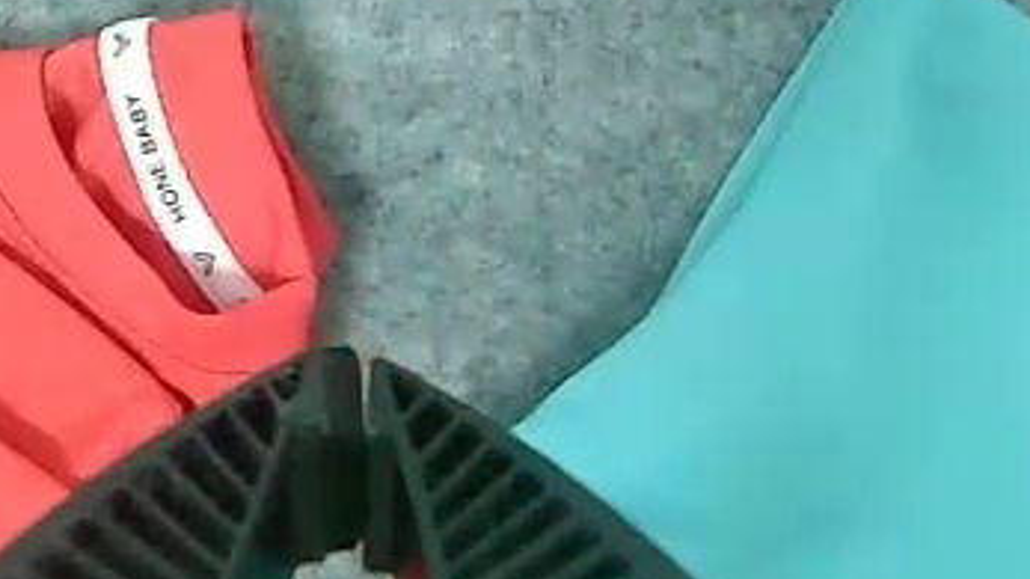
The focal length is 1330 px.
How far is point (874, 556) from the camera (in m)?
0.25
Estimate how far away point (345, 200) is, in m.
0.28
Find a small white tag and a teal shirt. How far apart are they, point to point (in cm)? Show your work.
Small white tag: pixel (167, 191), depth ≈ 25.9 cm
Teal shirt: pixel (986, 399), depth ≈ 25.1 cm
Difference in the image plane ≈ 16.0 cm
Depth difference = 25.9 − 25.1 = 0.8 cm
Straight-line distance = √(difference in the image plane² + depth difference²) = √(16.0² + 0.8²) = 16.0 cm
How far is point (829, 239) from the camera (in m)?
0.25
